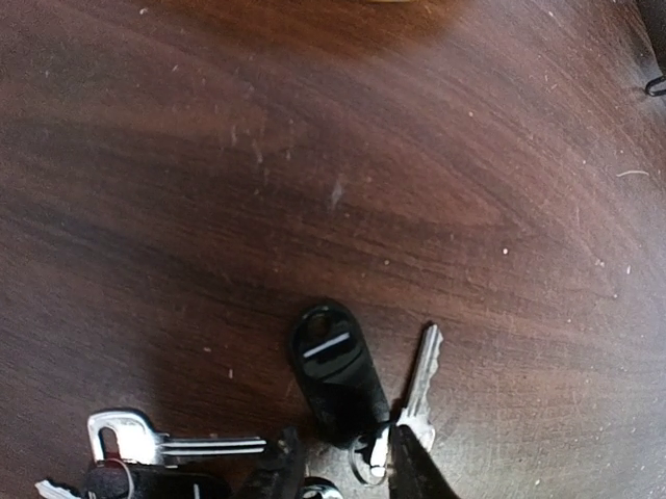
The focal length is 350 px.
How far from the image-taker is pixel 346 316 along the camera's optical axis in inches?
3.91

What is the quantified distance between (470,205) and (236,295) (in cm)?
8.2

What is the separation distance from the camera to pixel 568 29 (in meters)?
0.144

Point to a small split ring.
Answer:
(368, 457)

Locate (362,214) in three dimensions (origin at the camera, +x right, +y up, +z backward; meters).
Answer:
(0.006, 0.013, -0.102)

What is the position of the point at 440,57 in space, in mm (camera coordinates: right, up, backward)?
(36, 76, -113)

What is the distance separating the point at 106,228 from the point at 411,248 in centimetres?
9.0

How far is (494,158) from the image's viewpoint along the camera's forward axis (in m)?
0.119

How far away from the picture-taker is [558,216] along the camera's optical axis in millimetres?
131

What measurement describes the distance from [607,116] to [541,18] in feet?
0.221

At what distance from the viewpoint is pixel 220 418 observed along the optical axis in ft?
0.290

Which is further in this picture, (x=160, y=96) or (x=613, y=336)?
(x=613, y=336)

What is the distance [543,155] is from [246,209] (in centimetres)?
12.2

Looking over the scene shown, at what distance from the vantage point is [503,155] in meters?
0.121

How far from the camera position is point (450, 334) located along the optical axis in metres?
0.112

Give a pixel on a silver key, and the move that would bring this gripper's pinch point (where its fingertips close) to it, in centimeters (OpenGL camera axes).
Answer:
(421,388), offset (2.5, 1.1, -1.3)

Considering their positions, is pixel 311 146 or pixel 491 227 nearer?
pixel 311 146

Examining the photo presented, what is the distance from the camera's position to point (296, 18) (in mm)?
96

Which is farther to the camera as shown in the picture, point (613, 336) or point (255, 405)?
point (613, 336)
